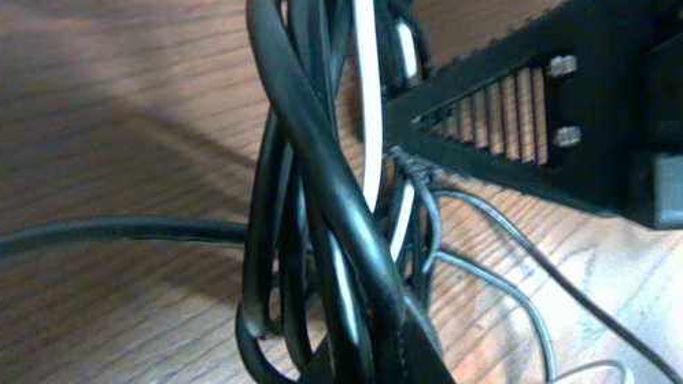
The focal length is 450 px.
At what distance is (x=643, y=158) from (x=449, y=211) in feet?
0.312

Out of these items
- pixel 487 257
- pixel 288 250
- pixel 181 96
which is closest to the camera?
pixel 288 250

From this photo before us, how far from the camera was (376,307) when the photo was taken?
0.245 feet

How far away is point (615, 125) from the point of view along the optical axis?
0.117 metres

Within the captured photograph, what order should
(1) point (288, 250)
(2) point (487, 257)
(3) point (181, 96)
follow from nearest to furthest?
(1) point (288, 250), (3) point (181, 96), (2) point (487, 257)

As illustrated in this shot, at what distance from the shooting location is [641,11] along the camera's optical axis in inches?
4.50

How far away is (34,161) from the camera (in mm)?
113

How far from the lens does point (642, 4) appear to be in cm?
11.4

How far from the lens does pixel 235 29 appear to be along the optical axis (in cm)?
14.9

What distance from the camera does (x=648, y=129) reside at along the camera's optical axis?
0.362ft

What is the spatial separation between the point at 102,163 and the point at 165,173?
1.6cm

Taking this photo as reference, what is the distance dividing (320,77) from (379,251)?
0.120 ft

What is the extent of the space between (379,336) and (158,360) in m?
0.073

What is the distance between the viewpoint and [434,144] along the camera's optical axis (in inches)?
5.77

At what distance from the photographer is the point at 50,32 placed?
0.119 meters

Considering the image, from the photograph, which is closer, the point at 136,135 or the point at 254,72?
the point at 136,135

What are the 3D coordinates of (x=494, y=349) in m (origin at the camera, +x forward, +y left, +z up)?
(0.197, -0.070, -0.072)

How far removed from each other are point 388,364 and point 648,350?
0.306 m

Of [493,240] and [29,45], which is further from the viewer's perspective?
[493,240]

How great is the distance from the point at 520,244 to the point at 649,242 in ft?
0.572

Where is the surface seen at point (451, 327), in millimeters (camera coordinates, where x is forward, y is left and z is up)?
(184, -47, -57)

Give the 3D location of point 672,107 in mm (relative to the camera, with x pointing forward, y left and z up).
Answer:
(99, -79, 20)

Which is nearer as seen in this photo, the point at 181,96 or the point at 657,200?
the point at 657,200
